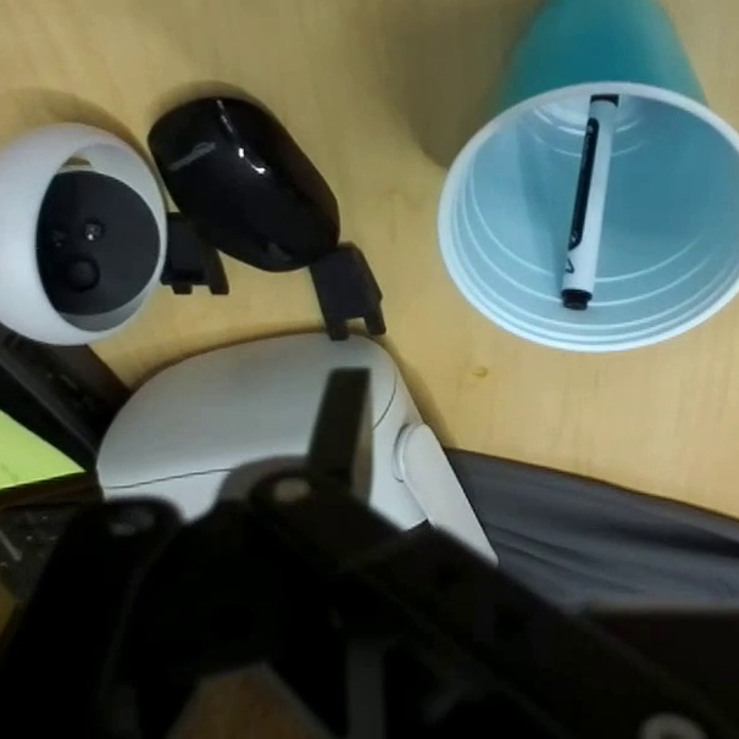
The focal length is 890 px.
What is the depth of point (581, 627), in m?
0.084
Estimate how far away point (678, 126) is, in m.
0.307
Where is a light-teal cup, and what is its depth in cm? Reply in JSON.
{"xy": [687, 210], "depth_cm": 30.2}
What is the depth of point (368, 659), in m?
0.095
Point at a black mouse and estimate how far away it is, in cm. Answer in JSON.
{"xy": [254, 198], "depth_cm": 37.6}
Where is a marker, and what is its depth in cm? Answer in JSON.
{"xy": [584, 243], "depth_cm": 30.7}
